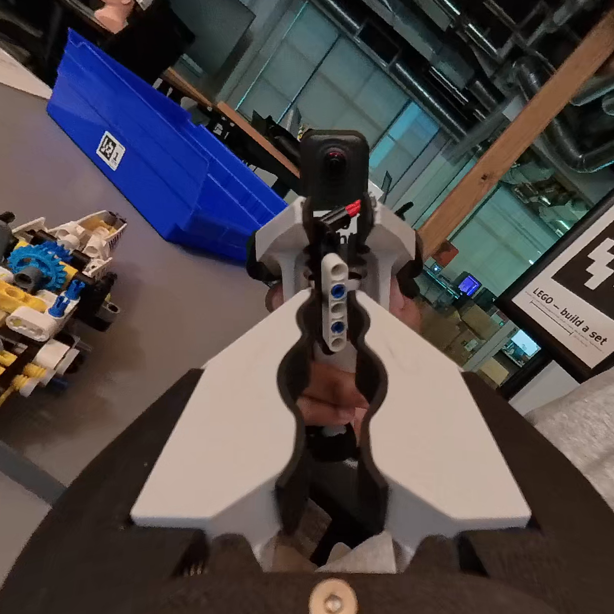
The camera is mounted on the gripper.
What distance is the surface at (277, 302) from the camera at? Give it in centimetres. Roughly is fine. Spell it out.

Twenty-two centimetres.

Distance of the surface at (545, 343) from the lens? Give it in centimetres. Roughly is fine. Spell it out.

Fifty-eight centimetres.

In terms of distance from the camera, does the surface at (167, 497) exceed the surface at (169, 49)?

No.

How far is it from the surface at (545, 343) over to the surface at (455, 67)? Give it in centimetres. Roughly is fine. Spell it out.

Five hundred twenty-two centimetres.

Relative to the camera, is the surface at (185, 493) farther off than the surface at (455, 67)?

No.

what depth is the surface at (495, 92) at
Give it in centimetres. Roughly is fine. Spell it out.

Four hundred seventy-one centimetres.

What's the straight distance from the surface at (495, 92) over to the surface at (167, 497)? Give it in centimetres. Roughly is fine. Spell it out.

Five hundred seventy-four centimetres.

Compute the norm of the vector from the surface at (169, 49) to the surface at (185, 493). Give it in centimetres. Roughly is fine. Spell it out.

Two hundred seventy-four centimetres.

